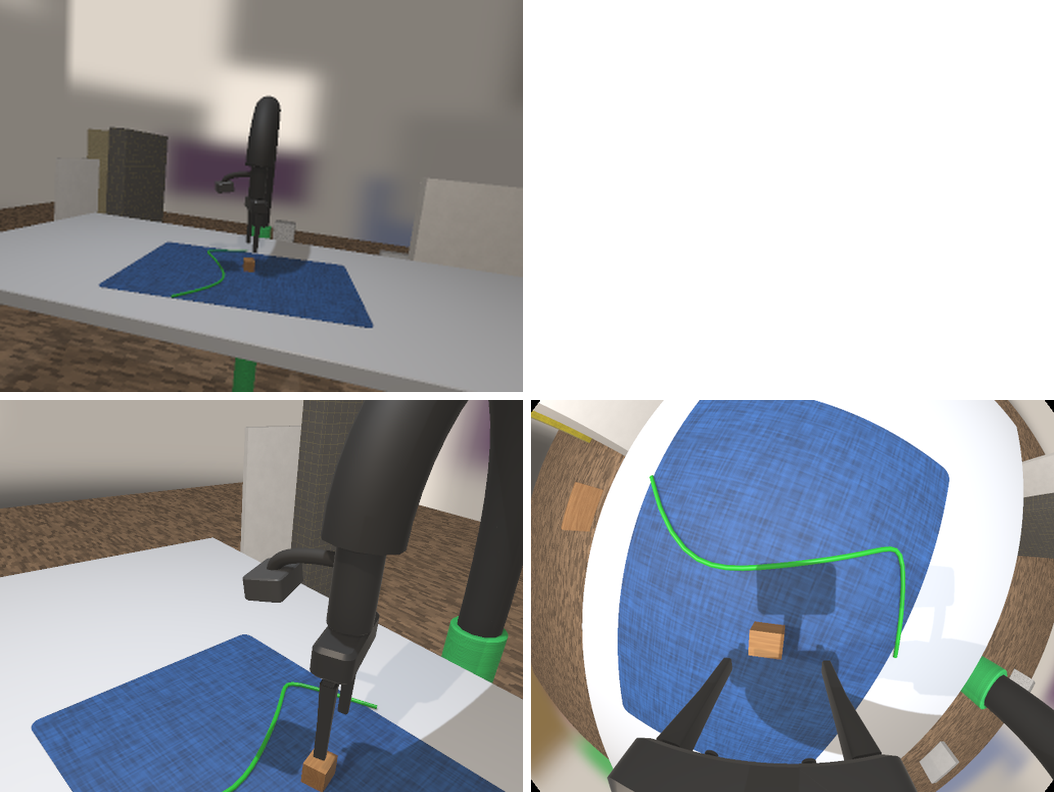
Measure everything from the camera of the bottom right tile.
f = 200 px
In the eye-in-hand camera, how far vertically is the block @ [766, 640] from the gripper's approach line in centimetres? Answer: up by 1.0 cm
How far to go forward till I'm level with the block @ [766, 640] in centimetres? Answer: around 2.8 cm
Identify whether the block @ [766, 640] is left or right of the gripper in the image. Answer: left
